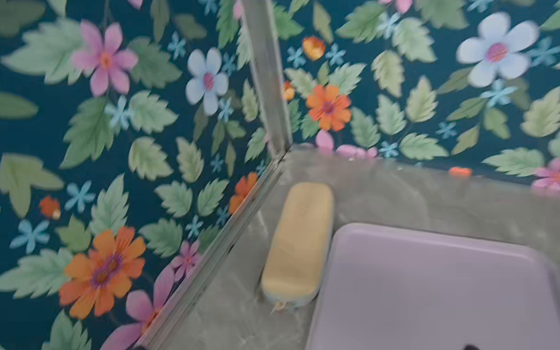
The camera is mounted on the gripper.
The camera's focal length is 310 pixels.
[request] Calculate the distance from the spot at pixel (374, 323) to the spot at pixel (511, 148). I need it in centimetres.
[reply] About 34.0 cm.
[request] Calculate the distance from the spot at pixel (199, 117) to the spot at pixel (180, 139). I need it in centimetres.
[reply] About 4.5 cm.
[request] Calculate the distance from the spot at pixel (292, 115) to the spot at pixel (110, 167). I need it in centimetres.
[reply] About 35.2 cm.
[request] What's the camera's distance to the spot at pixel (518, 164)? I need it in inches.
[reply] I'd estimate 17.9 in.
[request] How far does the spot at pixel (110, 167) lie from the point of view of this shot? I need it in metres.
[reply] I'd say 0.368 m.
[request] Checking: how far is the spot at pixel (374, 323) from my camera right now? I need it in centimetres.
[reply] It's 33.7 cm away.
